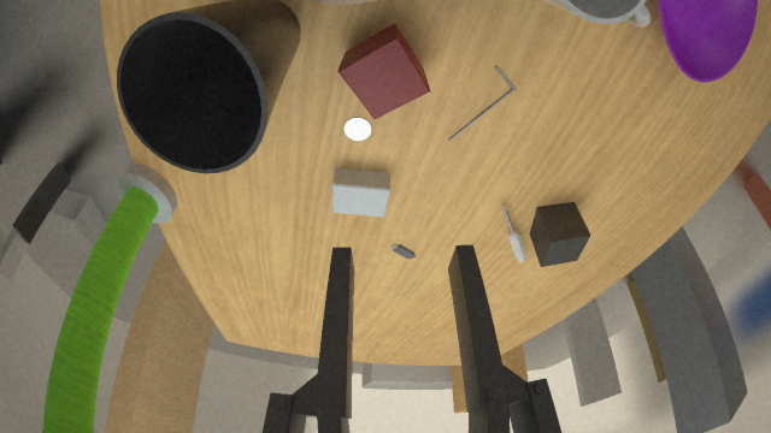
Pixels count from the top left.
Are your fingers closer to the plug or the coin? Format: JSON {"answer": "coin"}
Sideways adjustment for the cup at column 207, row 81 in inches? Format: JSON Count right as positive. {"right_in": -4.9}
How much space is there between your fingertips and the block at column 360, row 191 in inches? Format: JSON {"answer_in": 6.2}
